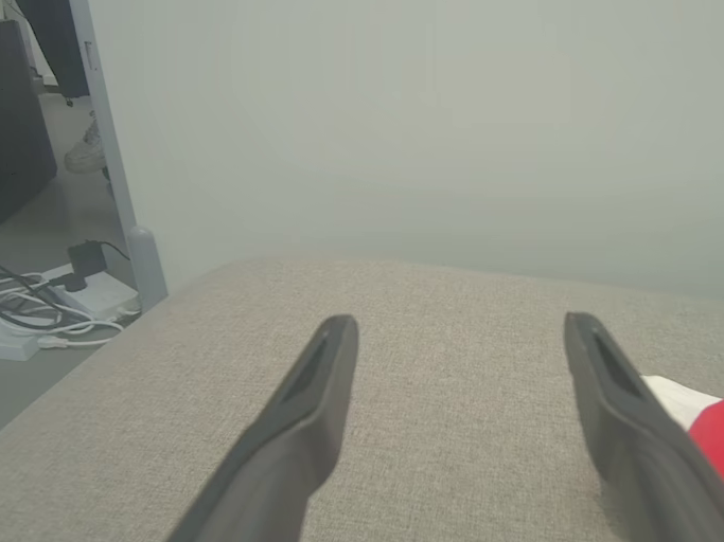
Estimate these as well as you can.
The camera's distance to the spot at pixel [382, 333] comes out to 377 mm.
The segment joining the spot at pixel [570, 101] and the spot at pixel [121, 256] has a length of 1097 mm.
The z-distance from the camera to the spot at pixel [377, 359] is 350 mm.
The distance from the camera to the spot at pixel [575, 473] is 248 mm.
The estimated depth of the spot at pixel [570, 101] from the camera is 620 mm.
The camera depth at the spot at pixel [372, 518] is 241 mm.
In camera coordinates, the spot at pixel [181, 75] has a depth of 754 mm.
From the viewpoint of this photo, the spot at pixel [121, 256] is 1340 mm away.
